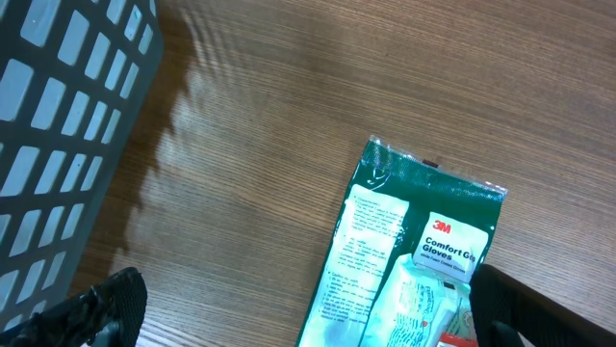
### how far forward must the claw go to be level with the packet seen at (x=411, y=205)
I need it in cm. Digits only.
16.3

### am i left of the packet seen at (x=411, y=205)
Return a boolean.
true

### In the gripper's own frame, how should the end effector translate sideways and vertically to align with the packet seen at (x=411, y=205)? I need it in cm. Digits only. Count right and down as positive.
[9.0, 7.3]

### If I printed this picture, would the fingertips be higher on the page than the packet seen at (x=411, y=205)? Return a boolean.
false

